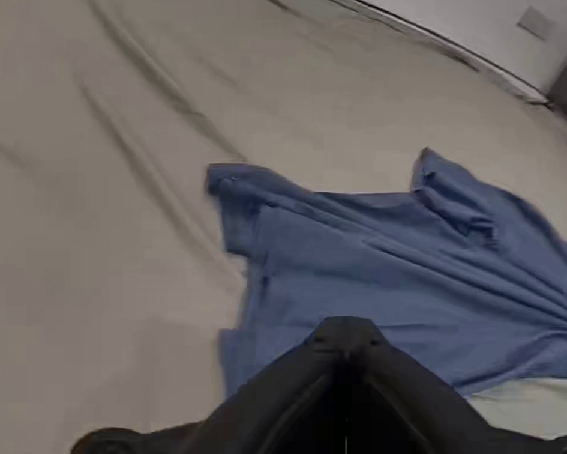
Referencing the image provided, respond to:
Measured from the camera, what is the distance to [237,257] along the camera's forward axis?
336mm

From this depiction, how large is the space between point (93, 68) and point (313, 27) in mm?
546

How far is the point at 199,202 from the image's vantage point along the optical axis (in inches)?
14.25

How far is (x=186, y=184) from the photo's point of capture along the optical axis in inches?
14.63

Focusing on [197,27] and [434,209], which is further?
[197,27]

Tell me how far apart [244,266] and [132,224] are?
11.9 cm

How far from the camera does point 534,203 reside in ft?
1.78

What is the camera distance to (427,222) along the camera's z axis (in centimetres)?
41.7

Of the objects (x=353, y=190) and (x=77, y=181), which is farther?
(x=353, y=190)

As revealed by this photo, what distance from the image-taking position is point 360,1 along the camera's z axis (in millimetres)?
1070

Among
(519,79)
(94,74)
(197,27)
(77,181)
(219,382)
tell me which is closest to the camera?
(219,382)

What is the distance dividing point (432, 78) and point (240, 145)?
0.62 meters

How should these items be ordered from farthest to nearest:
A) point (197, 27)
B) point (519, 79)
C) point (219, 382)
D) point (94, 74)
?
point (519, 79) → point (197, 27) → point (94, 74) → point (219, 382)

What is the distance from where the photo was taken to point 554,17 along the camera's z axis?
35.26 inches

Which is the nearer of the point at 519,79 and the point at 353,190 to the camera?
the point at 353,190

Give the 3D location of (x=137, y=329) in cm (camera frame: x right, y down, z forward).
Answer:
(-12.5, 8.8, 27.1)

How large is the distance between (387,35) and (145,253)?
0.94 metres

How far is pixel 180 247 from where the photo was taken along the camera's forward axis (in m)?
0.33

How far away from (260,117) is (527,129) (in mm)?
793

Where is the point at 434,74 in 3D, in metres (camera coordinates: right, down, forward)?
(0.399, -0.410, 0.789)

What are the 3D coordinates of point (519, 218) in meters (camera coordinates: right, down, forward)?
(0.395, -0.003, 0.483)

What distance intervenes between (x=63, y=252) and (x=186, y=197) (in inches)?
5.59

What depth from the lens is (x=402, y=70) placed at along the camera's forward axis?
0.73 metres
